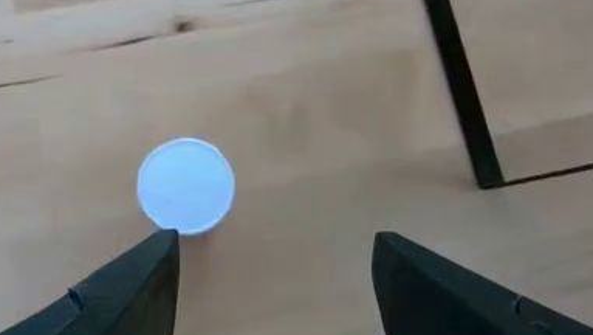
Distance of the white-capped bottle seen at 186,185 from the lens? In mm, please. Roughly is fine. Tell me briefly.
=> 139 millimeters from the camera.
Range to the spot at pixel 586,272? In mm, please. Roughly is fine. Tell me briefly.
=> Depth: 227 millimeters.
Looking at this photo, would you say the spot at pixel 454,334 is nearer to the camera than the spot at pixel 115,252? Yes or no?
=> yes
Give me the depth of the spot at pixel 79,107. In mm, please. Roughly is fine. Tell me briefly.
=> I'd say 200 millimeters.
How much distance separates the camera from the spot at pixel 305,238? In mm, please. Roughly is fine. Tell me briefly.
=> It's about 209 millimeters away.
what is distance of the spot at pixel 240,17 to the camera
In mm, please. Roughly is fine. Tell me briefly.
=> About 218 millimeters from the camera.
